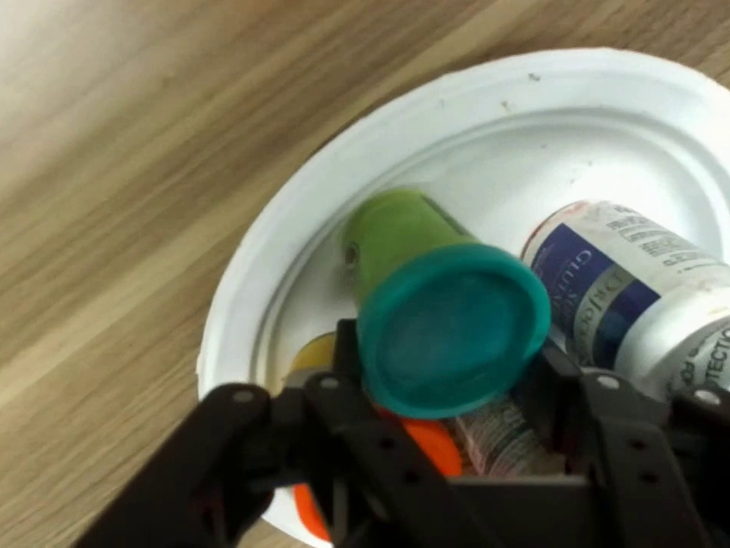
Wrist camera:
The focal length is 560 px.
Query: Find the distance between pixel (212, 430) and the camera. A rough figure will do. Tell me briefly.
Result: Depth: 104 mm.
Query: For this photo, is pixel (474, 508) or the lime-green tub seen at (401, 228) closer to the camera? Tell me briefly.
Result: That would be pixel (474, 508).
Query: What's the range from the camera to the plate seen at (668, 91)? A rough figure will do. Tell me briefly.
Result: Close to 161 mm.
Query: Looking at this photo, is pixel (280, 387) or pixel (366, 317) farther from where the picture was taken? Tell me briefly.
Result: Pixel (280, 387), by depth.
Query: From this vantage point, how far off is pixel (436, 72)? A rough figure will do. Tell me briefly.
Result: About 165 mm from the camera.
